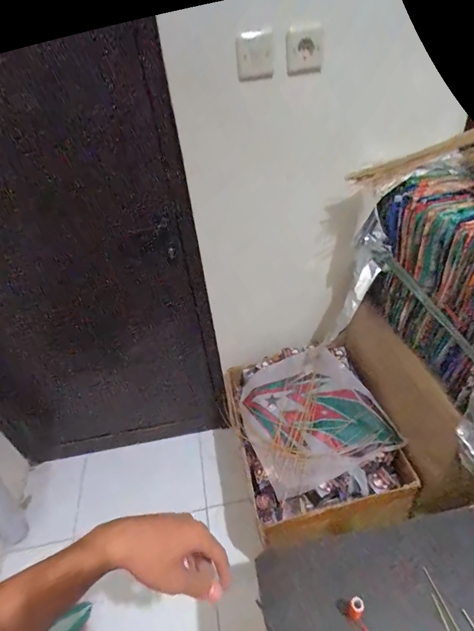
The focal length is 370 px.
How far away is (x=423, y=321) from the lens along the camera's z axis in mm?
853

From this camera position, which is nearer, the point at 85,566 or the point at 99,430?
the point at 85,566

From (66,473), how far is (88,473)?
0.308 ft

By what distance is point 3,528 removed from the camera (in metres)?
1.504

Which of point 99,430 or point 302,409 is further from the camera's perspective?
point 99,430

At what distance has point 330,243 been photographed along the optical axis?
1.119 meters

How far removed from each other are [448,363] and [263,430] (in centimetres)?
54.4

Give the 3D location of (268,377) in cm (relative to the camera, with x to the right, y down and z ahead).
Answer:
(11.1, 21.9, 128.2)

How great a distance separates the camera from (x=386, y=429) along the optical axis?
102.0 cm

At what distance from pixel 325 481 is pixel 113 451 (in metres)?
1.090

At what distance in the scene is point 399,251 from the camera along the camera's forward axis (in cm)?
88.1

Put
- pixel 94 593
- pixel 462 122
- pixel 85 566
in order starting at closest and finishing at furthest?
pixel 85 566 → pixel 462 122 → pixel 94 593

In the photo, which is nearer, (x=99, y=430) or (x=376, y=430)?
(x=376, y=430)

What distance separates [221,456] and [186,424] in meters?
0.257

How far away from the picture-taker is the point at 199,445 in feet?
5.374

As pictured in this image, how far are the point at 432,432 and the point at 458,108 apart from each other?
2.879ft

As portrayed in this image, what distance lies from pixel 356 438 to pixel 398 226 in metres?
0.575

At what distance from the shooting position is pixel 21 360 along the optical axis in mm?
1392

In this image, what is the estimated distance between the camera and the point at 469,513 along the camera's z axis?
23.76 inches

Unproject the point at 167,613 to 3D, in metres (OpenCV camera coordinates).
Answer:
(-0.229, 0.980, 1.201)

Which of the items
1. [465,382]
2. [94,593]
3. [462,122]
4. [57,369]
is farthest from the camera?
[57,369]

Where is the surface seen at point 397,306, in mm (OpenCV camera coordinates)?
(414, -23, 942)

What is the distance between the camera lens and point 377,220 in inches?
36.62
